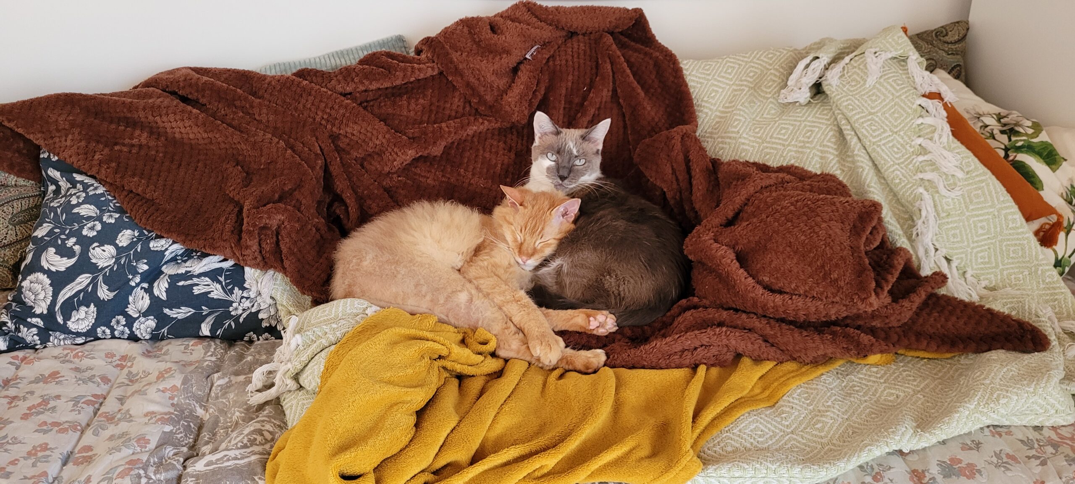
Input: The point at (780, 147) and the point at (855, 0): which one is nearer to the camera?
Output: The point at (780, 147)
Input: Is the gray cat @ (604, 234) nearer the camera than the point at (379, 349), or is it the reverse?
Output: The point at (379, 349)
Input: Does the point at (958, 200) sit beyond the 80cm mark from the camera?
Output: Yes
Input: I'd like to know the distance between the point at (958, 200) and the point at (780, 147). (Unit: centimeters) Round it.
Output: Approximately 27cm
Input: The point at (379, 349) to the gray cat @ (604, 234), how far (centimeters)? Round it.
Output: Approximately 37cm
